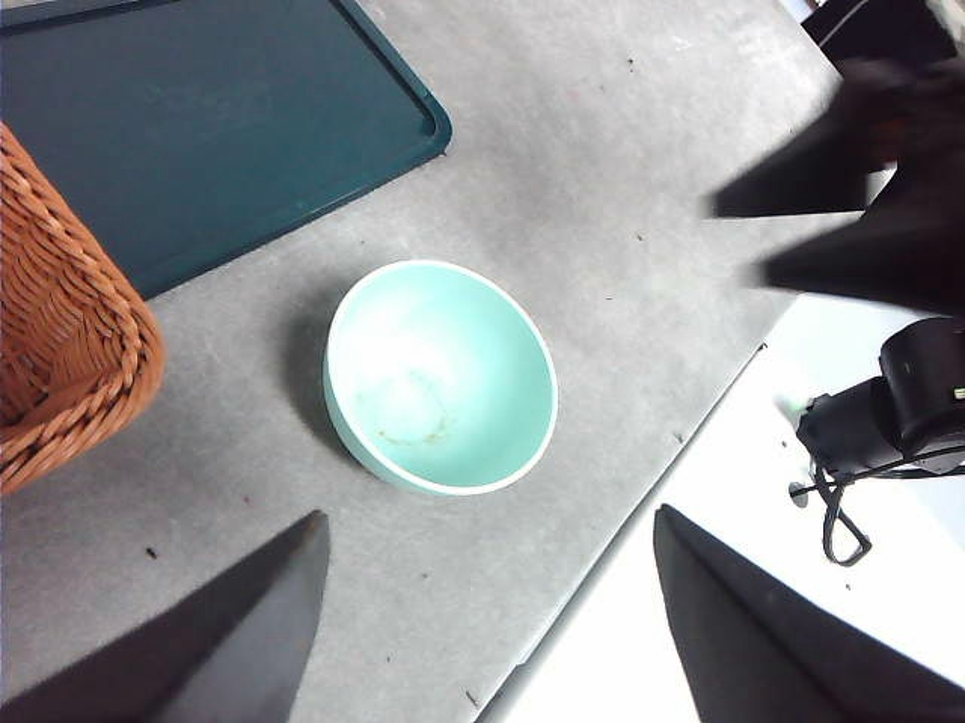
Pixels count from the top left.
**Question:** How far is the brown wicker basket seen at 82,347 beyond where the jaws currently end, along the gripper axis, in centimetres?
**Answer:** 14.4 cm

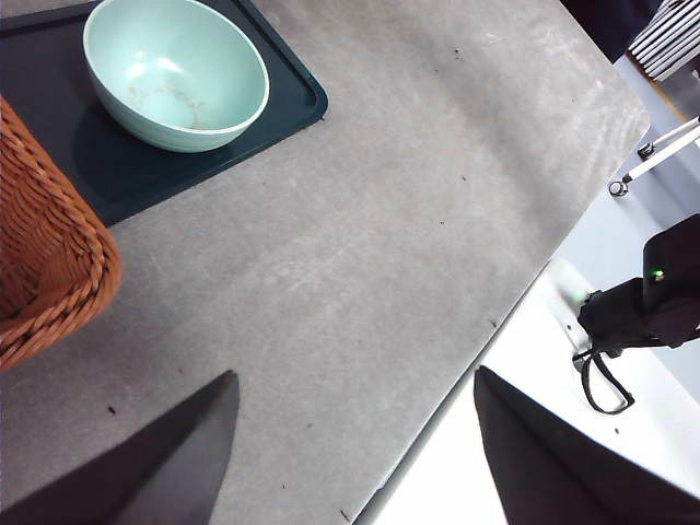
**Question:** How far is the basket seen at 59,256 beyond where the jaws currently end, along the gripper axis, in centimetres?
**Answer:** 14.5 cm

